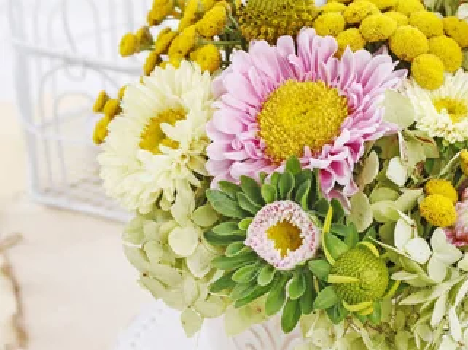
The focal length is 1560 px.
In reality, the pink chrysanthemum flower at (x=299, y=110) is 6.2 cm wide.
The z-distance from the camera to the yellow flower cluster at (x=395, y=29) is 50.4 cm.
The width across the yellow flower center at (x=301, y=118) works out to 2.9 cm.
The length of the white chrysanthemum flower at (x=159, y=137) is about 5.2 cm.
